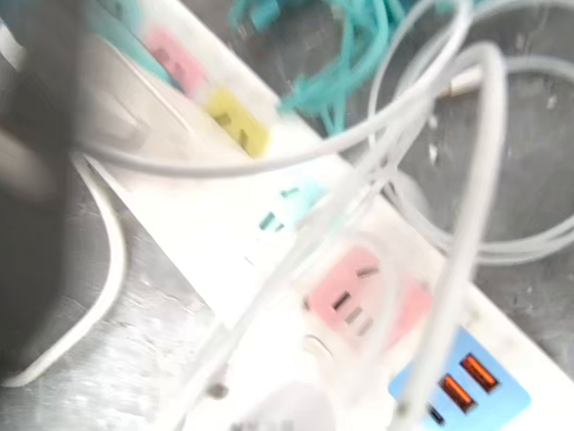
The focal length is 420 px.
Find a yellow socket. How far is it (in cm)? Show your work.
Position in the image: (236, 120)
Opposite edges: (209, 92), (267, 150)
Size in pixels = sqrt((267 - 209)**2 + (150 - 92)**2) = 82 px
Physical size ~ 3.5 cm
Distance from the camera = focal length * physical size / size in pixels = 420 * 3.5 / 82 = 17.9 cm
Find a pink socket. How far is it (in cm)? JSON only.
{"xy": [343, 293], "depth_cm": 15.7}
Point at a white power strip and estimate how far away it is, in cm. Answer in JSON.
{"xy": [187, 216], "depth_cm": 17.0}
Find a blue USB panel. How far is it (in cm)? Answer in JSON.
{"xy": [459, 389], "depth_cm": 14.3}
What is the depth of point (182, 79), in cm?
17.8
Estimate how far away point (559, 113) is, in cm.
15.7
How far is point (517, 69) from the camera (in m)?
0.161
